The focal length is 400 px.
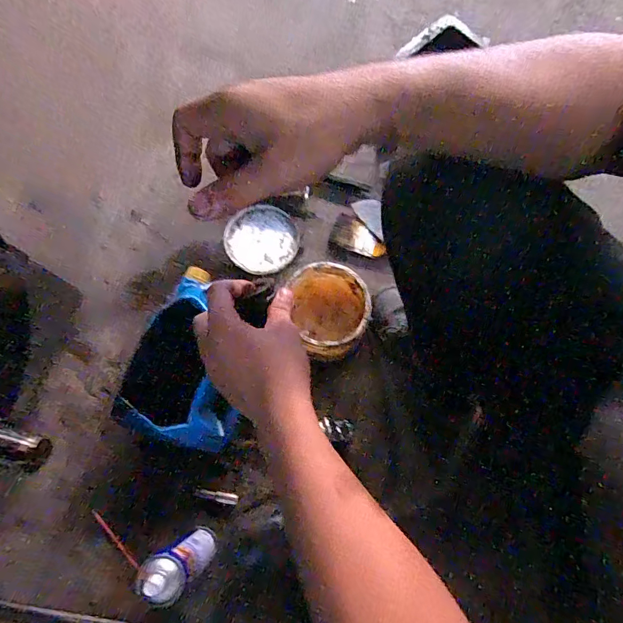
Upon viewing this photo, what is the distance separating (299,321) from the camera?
0.772 metres

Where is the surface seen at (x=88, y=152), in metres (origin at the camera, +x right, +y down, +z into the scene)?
(-0.495, -0.347, 0.941)

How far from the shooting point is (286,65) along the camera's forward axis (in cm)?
120.6

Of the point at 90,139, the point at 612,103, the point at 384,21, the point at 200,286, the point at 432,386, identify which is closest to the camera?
the point at 612,103

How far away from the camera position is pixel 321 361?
75.4 cm

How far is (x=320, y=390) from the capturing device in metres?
0.748

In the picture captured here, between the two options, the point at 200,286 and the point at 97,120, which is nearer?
the point at 200,286

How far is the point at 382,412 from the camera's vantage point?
0.728 m

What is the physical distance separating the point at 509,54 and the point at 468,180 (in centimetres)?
9.7

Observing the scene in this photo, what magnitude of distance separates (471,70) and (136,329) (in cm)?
74.0

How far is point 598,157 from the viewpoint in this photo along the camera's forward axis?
0.305m

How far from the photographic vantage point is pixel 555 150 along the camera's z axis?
31.7cm

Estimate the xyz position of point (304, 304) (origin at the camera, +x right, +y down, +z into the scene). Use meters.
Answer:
(-0.012, -0.008, 0.775)

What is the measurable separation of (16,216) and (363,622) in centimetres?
101.7

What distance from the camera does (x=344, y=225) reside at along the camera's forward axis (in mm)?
859

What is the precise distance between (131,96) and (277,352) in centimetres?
96.6

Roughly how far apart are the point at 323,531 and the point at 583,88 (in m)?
0.357

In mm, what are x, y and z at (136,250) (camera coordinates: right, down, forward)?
(-374, -125, 886)

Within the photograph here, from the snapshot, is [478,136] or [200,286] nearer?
[478,136]

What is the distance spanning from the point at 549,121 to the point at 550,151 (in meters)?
0.024

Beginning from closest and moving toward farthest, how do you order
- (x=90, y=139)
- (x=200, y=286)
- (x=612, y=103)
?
(x=612, y=103) → (x=200, y=286) → (x=90, y=139)

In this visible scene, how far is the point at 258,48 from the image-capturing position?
117.3 cm

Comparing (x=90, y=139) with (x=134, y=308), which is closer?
(x=134, y=308)
